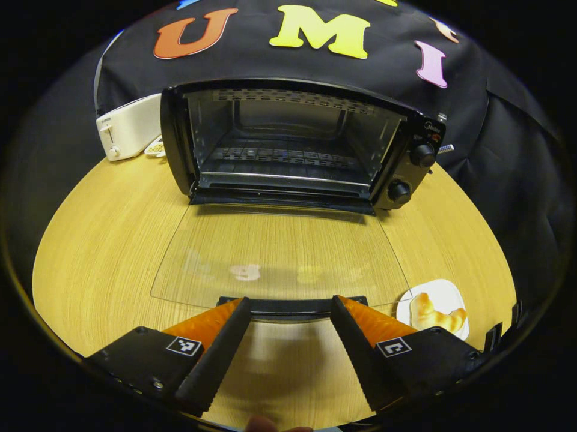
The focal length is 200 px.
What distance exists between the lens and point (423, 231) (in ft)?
0.876

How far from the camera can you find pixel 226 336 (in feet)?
0.289

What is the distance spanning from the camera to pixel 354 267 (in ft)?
0.706

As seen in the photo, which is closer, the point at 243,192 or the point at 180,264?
the point at 180,264

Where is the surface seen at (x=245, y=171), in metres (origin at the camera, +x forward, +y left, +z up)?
(0.254, 0.059, 0.069)

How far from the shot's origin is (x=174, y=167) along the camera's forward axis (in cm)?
20.4

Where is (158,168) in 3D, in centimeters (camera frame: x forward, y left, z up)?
(32.2, 26.9, 11.4)

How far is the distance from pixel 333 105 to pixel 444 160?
0.852 meters

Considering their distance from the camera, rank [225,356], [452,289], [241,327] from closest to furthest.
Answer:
[225,356] → [241,327] → [452,289]

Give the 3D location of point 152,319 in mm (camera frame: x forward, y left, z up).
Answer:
(138, 150, -125)

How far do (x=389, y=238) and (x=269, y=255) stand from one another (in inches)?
6.78

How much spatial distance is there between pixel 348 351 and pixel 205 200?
241 millimetres

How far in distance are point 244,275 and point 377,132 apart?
0.267m

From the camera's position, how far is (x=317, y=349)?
0.467 feet

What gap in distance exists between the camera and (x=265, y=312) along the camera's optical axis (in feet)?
0.459

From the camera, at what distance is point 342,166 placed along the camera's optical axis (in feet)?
0.938

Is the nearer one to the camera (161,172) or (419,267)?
(419,267)

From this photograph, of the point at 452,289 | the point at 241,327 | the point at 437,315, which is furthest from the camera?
the point at 452,289

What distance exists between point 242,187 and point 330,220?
0.131 m

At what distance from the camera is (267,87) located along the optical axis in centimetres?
13.9

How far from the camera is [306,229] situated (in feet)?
0.821

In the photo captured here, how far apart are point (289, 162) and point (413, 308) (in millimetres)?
282

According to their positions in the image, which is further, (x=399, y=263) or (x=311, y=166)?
(x=311, y=166)
